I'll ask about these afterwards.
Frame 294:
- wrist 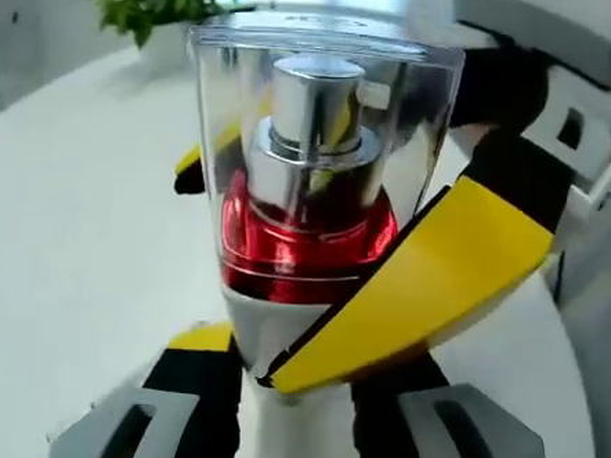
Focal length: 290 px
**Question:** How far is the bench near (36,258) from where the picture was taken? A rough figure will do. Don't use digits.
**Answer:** one hundred eighty-three millimetres

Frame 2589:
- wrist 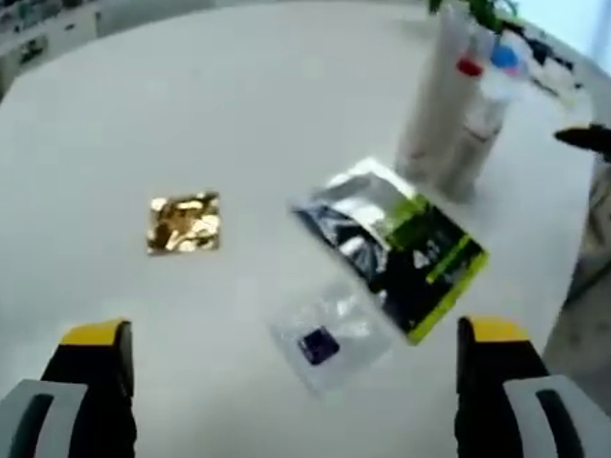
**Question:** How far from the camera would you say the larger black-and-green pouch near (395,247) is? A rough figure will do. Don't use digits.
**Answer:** two hundred thirty-seven millimetres

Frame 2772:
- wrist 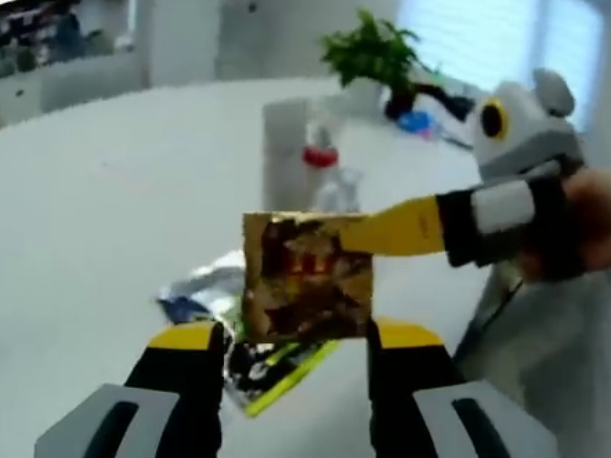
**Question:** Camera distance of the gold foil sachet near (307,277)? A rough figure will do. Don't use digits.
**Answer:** one hundred thirty-seven millimetres

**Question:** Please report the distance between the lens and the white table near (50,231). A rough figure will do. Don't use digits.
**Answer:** two hundred ninety-one millimetres

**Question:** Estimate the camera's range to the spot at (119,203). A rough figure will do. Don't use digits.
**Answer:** three hundred seventy millimetres

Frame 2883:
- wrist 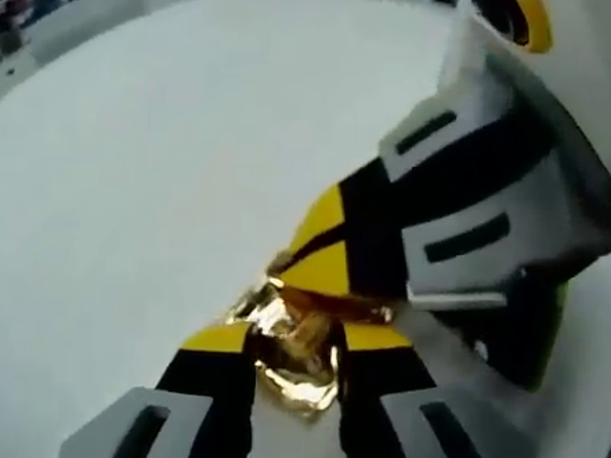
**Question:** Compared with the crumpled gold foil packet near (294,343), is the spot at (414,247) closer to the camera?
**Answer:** yes

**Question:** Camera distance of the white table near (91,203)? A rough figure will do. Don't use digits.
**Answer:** one hundred seventy-seven millimetres

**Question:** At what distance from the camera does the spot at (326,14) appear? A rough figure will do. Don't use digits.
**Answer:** four hundred forty millimetres

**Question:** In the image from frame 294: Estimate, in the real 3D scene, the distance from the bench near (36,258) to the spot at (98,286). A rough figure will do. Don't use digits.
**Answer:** eighty-eight millimetres

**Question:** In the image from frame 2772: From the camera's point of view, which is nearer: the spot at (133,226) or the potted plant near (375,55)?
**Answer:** the spot at (133,226)

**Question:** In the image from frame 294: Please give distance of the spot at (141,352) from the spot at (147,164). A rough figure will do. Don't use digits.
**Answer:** two hundred thirty millimetres

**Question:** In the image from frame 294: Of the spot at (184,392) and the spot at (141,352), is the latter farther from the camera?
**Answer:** yes

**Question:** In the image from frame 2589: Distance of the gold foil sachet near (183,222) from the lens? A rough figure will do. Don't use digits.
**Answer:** two hundred thirty-eight millimetres

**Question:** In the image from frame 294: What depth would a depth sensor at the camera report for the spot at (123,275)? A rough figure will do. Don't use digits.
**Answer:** one hundred ninety-four millimetres

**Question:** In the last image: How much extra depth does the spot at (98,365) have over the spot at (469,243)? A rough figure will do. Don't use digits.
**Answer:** thirty-eight millimetres

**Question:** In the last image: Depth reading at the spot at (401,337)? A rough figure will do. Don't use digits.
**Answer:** ninety-four millimetres

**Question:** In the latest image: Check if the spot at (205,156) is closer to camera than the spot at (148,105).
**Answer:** yes

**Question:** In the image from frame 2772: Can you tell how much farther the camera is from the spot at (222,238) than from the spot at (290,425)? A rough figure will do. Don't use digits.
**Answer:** one hundred sixty-one millimetres

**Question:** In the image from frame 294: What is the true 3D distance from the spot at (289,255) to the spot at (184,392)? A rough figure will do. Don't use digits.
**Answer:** forty-seven millimetres

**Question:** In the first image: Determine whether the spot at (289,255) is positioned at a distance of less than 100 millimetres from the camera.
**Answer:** yes

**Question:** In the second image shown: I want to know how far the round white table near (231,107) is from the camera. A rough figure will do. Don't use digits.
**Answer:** three hundred fifty-five millimetres

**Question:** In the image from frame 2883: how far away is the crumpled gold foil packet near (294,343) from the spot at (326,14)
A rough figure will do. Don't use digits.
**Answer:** five hundred fifty millimetres

